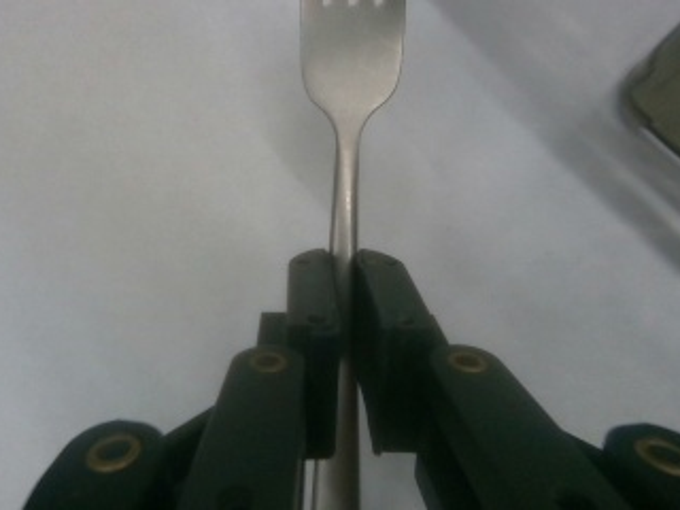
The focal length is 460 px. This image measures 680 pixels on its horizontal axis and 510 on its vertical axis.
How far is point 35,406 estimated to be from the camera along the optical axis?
0.143 m

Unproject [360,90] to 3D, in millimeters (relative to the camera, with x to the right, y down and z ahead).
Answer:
(4, -35, 98)

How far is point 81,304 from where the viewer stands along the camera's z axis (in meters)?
0.146

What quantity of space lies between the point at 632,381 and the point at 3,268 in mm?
200

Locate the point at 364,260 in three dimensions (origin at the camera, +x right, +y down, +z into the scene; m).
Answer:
(0.005, 0.001, 0.094)

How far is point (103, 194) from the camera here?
5.95 inches

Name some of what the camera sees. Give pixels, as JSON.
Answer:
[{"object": "fork", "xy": [345, 192]}]

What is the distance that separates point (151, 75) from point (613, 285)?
161mm

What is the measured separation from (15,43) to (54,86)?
0.083ft

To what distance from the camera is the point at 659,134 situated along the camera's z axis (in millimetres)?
137

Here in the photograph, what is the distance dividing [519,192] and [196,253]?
3.99 inches

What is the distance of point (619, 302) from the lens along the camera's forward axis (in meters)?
0.136

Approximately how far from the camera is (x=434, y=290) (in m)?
0.140

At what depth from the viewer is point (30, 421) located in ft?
0.467

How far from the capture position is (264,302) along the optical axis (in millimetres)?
142
